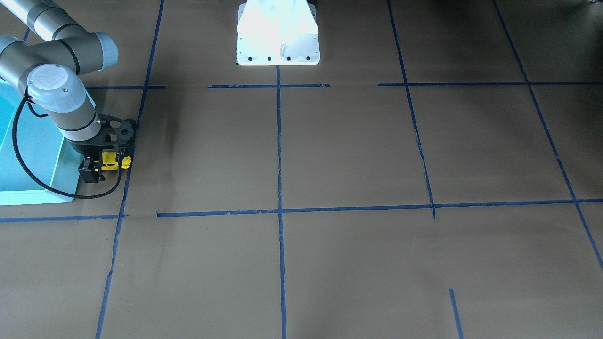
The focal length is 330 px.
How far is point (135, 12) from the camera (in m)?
1.089
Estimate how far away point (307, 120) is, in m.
0.954
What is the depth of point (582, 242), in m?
0.836
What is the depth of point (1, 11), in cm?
106.4
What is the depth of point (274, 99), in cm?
97.2
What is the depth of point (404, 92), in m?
1.010
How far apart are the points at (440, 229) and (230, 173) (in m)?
0.566
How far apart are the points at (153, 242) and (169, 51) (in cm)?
60.3
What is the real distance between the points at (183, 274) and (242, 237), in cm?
15.9
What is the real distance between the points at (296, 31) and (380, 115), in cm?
38.4
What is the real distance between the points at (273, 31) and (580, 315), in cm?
109.3
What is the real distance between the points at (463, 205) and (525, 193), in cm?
18.1
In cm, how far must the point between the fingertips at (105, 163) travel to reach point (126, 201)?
11.2
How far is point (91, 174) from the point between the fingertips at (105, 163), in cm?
11.2
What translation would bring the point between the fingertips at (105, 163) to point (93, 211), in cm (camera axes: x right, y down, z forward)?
-1.6, 12.0, -2.1
